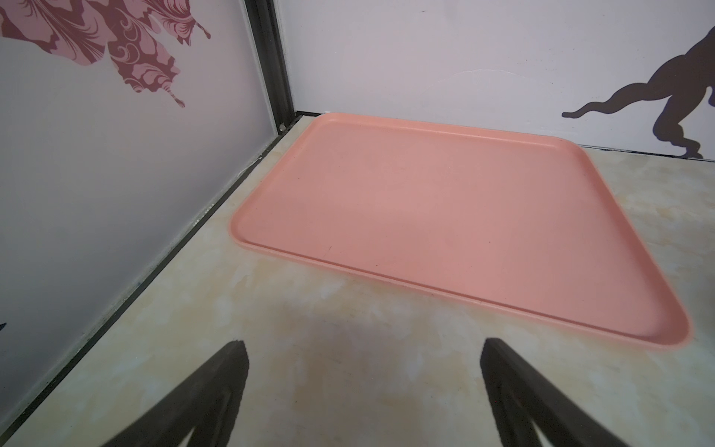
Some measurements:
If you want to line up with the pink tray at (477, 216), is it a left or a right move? Right for the pink tray.
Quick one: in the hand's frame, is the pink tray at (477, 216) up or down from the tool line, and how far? Go 35 mm down.
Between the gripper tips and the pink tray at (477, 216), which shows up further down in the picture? In the picture, the gripper tips appear further down.
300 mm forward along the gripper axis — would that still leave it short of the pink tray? Nope.
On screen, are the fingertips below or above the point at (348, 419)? The fingertips appear above the point at (348, 419) in the picture.
